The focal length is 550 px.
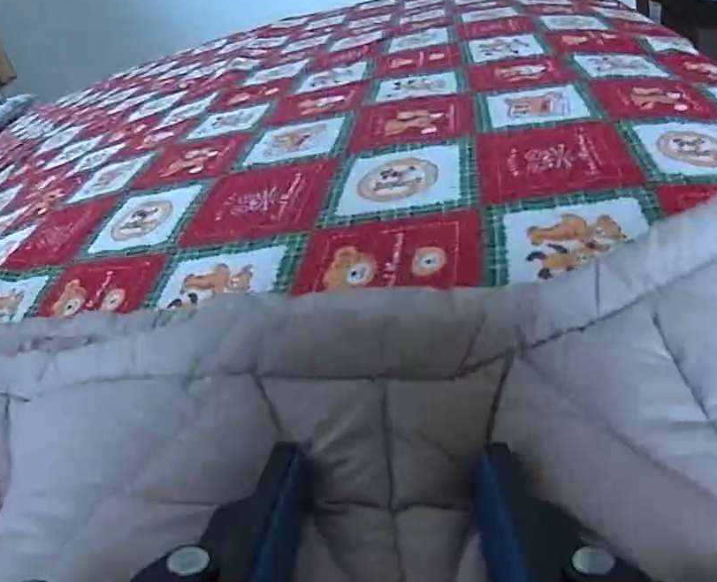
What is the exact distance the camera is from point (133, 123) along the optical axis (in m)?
0.668

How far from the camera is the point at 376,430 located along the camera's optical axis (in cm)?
12.0

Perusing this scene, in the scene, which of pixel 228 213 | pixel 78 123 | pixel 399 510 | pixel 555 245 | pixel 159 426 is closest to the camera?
pixel 399 510

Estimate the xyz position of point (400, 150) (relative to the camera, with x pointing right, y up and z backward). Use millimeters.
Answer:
(29, 97, -365)

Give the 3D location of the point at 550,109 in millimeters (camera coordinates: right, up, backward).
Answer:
(141, 137, -370)

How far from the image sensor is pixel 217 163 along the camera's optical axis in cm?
43.2

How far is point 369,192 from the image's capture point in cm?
32.9

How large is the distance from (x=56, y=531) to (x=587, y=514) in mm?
117

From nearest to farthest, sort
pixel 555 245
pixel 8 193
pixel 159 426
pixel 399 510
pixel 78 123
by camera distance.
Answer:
pixel 399 510 < pixel 159 426 < pixel 555 245 < pixel 8 193 < pixel 78 123

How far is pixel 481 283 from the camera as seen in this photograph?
0.775ft

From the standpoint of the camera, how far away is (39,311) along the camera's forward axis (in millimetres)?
324

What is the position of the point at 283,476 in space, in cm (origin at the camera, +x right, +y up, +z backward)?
(-1.4, -3.5, -9.8)

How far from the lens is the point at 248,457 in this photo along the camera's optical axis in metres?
0.116

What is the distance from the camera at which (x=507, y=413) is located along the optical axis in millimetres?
115

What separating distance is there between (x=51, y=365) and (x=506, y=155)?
0.279 metres

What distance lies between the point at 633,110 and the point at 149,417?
370 millimetres

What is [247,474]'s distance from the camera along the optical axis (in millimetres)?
113

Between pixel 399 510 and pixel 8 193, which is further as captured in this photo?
pixel 8 193

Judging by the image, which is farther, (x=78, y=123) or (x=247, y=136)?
(x=78, y=123)

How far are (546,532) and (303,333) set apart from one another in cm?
8.0

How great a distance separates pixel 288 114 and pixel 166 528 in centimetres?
45.7

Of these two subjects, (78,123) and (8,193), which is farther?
(78,123)

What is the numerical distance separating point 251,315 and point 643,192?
22.4cm
